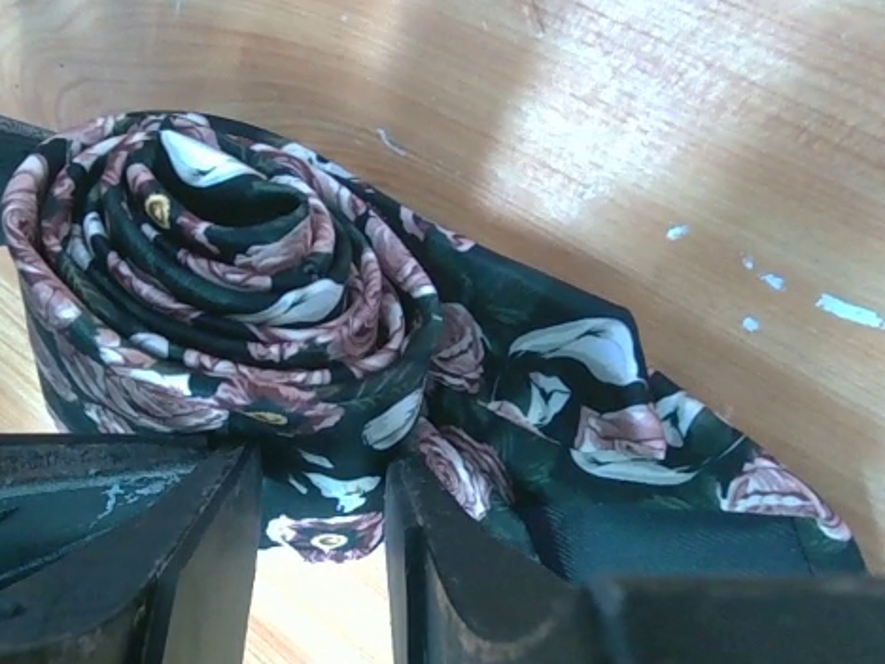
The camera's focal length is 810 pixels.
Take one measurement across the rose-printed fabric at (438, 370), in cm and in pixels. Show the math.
Real span ≈ 6.3 cm
Edges: (342, 560), (497, 255)
Apparent span = √((497 - 342)² + (560 - 255)²) = 342 px
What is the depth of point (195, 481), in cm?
12.0
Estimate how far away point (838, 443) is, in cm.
12.4
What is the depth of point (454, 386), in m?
0.15
